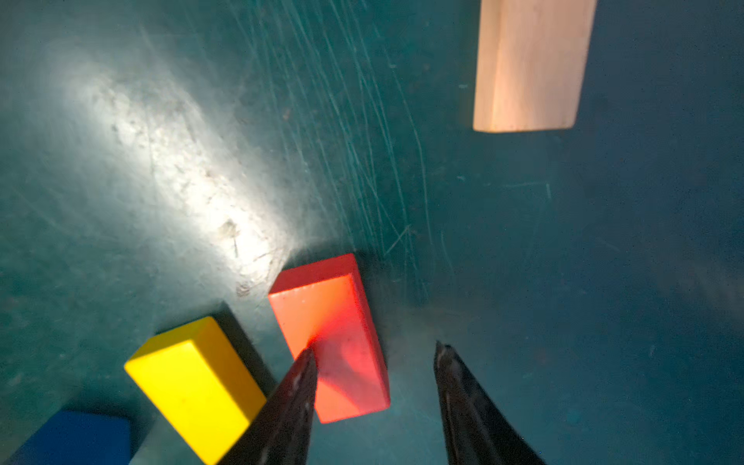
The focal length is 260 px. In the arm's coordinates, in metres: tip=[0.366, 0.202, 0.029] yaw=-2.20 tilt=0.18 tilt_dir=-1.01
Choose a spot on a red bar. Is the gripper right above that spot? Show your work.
Red bar: at (330, 334)
Going straight down, the gripper lands at: (381, 362)
Error right in the image ≈ -0.019 m
Error up in the image ≈ 0.014 m
Image right, in the arm's axes = (cos(yaw), sin(yaw)) = (cos(-2.20), sin(-2.20)) = (-0.589, -0.808)
Image up, in the arm's axes = (-sin(yaw), cos(yaw)) = (0.808, -0.589)
Move = error right × image right + error up × image up = -0.019 × (-0.589, -0.808) + 0.014 × (0.808, -0.589) = (0.023, 0.007) m
Target = tip + move = (0.366, 0.202) + (0.023, 0.007) = (0.389, 0.209) m
Length of the move = √(0.023² + 0.007²) = 0.024 m
Lined up (within 0.02 m)? 0.024 ≥ 0.02, so no
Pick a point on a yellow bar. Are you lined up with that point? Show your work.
Yellow bar: at (192, 382)
Going straight down, the gripper lands at: (381, 362)
Error right in the image ≈ -0.073 m
Error up in the image ≈ -0.009 m
Image right, in the arm's axes = (cos(yaw), sin(yaw)) = (cos(-2.20), sin(-2.20)) = (-0.589, -0.808)
Image up, in the arm's axes = (-sin(yaw), cos(yaw)) = (0.808, -0.589)
Move = error right × image right + error up × image up = -0.073 × (-0.589, -0.808) + (-0.009) × (0.808, -0.589) = (0.036, 0.064) m
Target = tip + move = (0.366, 0.202) + (0.036, 0.064) = (0.402, 0.266) m
Length of the move = √(0.036² + 0.064²) = 0.073 m
Lined up (within 0.02 m)? 0.073 ≥ 0.02, so no
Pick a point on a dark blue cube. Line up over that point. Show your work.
Dark blue cube: at (76, 436)
Going straight down, the gripper lands at: (381, 362)
Error right in the image ≈ -0.129 m
Error up in the image ≈ -0.038 m
Image right, in the arm's axes = (cos(yaw), sin(yaw)) = (cos(-2.20), sin(-2.20)) = (-0.589, -0.808)
Image up, in the arm's axes = (-sin(yaw), cos(yaw)) = (0.808, -0.589)
Move = error right × image right + error up × image up = -0.129 × (-0.589, -0.808) + (-0.038) × (0.808, -0.589) = (0.045, 0.127) m
Target = tip + move = (0.366, 0.202) + (0.045, 0.127) = (0.411, 0.329) m
Length of the move = √(0.045² + 0.127²) = 0.135 m
Lined up to begin with (within 0.02 m)? 0.135 ≥ 0.02, so no
